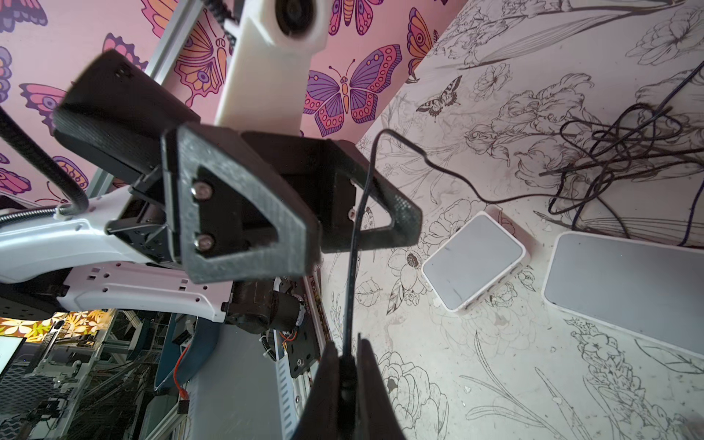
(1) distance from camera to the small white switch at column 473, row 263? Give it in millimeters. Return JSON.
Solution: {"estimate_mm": 283}
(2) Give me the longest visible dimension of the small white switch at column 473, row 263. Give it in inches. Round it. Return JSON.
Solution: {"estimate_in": 4}
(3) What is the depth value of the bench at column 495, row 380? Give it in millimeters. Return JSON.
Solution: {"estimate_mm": 246}
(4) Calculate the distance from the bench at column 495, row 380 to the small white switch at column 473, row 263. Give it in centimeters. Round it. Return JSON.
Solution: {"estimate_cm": 11}
